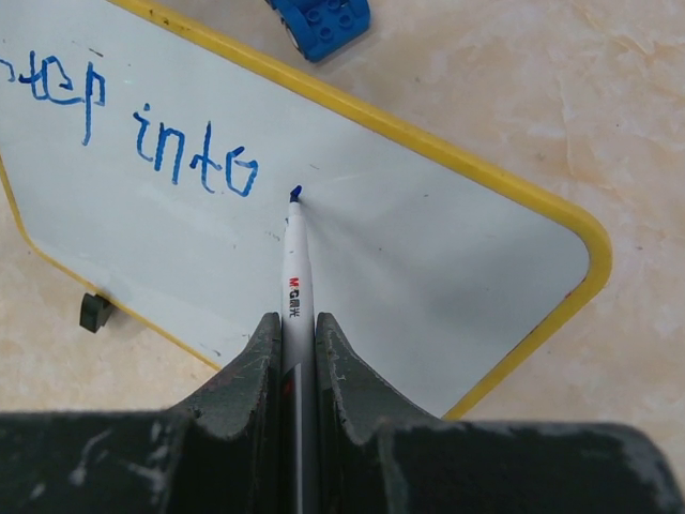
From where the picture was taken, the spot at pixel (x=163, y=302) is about 27.8 cm away.
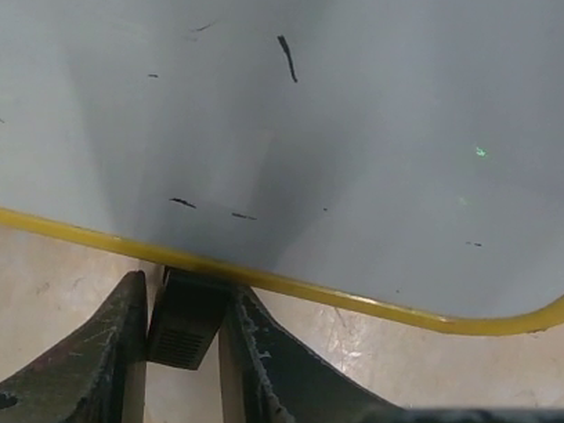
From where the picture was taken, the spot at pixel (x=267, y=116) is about 11.0 cm away.
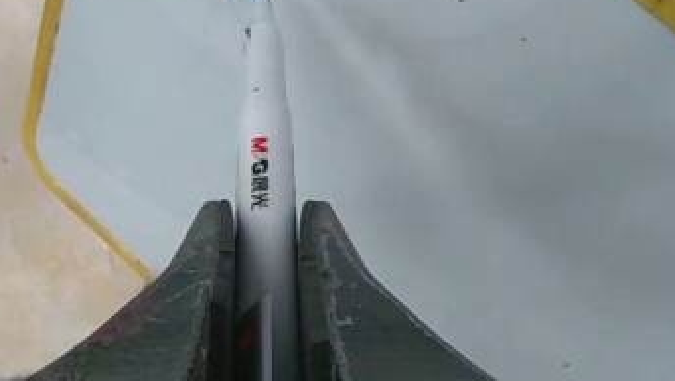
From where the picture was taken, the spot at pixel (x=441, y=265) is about 21.6 cm away.
